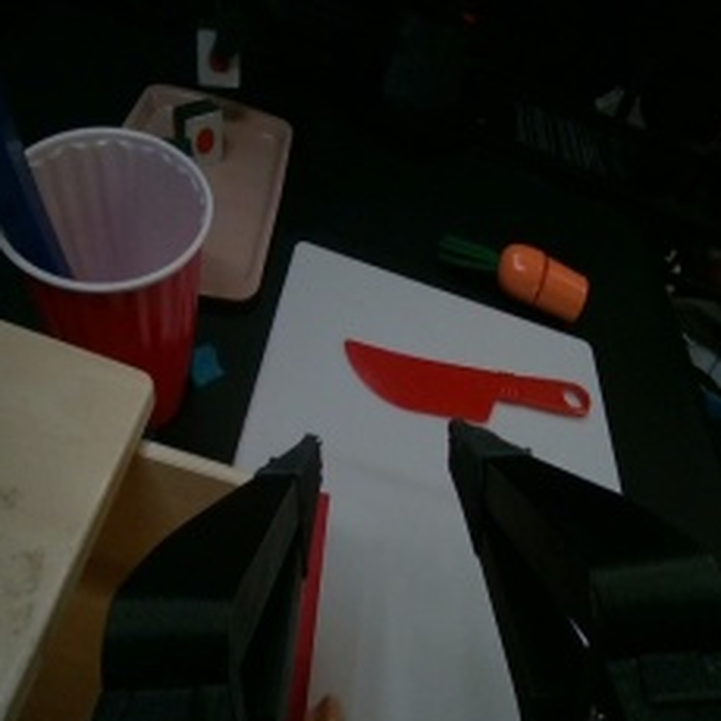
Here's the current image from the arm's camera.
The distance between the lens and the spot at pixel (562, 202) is 19.0 in.
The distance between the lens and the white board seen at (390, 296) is 13.7 in.
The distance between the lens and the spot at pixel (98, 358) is 6.4 in.
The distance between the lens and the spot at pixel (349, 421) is 11.2 in.
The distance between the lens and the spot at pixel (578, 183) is 19.6 in.
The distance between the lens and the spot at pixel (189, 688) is 2.7 in.
